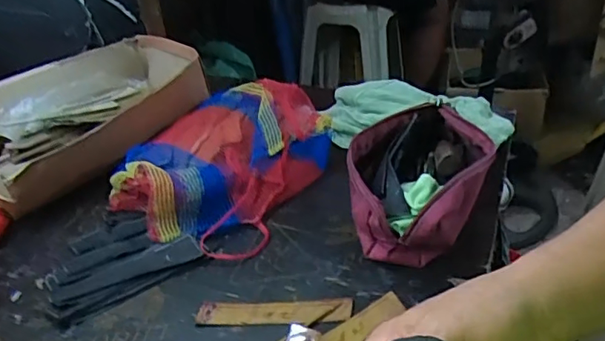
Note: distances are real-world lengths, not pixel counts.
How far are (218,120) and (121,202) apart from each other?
13.8 cm

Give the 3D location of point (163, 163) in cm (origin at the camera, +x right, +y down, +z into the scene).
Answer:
(-13.8, -0.7, 55.6)

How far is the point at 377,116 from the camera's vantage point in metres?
0.651

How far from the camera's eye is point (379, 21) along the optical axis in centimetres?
179.0

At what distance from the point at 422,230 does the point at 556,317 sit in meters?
0.171

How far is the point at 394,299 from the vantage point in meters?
0.442

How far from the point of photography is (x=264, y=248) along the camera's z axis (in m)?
0.513

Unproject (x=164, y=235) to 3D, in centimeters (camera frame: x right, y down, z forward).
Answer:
(-12.7, 6.0, 51.9)

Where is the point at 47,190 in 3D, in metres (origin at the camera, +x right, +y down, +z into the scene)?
(-0.260, 0.021, 0.572)

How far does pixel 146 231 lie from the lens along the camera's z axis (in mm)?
528

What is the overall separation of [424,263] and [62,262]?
0.329 m

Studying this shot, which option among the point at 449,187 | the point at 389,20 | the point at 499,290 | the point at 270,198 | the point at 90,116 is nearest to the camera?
the point at 499,290

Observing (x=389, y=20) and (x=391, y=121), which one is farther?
(x=389, y=20)

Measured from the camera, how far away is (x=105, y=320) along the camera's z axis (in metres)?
0.457

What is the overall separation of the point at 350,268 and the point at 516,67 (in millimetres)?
1675

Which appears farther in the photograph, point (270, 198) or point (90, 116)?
point (90, 116)

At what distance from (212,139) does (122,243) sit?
14.5cm

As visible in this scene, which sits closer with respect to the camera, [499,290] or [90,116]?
[499,290]

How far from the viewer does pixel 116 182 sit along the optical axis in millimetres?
591

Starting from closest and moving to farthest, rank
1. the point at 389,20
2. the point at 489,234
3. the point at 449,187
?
the point at 449,187, the point at 489,234, the point at 389,20

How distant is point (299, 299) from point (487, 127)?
0.281 metres

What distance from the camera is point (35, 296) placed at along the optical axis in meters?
0.487

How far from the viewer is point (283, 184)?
1.877ft
